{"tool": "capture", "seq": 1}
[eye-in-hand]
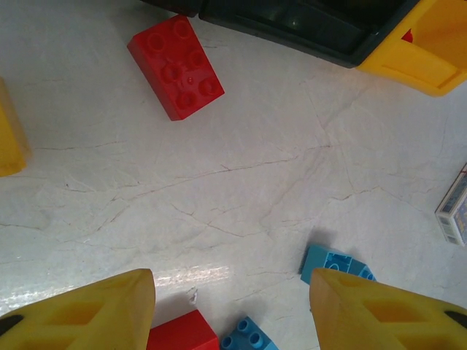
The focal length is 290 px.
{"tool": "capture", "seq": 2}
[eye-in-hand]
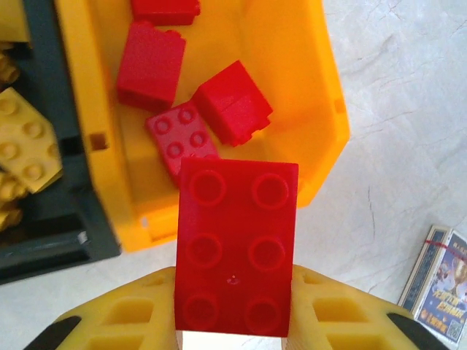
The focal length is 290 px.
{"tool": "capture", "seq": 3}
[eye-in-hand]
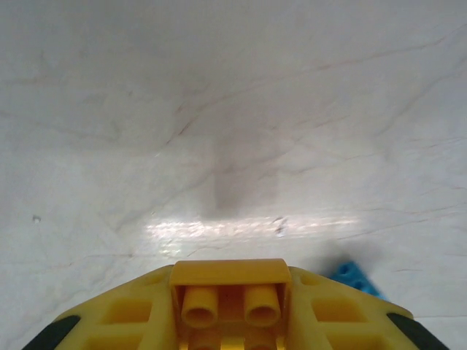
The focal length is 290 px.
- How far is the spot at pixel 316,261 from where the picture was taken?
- 17.6cm
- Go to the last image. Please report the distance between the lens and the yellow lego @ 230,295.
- 7.8cm
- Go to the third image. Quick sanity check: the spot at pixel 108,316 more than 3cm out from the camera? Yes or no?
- yes
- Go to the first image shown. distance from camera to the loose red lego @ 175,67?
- 15.1cm
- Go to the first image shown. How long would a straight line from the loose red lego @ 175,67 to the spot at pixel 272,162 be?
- 10.0cm
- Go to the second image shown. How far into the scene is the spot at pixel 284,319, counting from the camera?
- 7.1cm
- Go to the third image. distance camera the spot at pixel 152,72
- 13.9cm
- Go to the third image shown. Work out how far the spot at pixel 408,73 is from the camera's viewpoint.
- 14.7cm
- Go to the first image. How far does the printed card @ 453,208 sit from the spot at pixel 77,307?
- 39.7cm
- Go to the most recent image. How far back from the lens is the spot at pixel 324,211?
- 16.7cm
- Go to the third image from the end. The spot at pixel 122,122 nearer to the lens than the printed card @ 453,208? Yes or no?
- yes
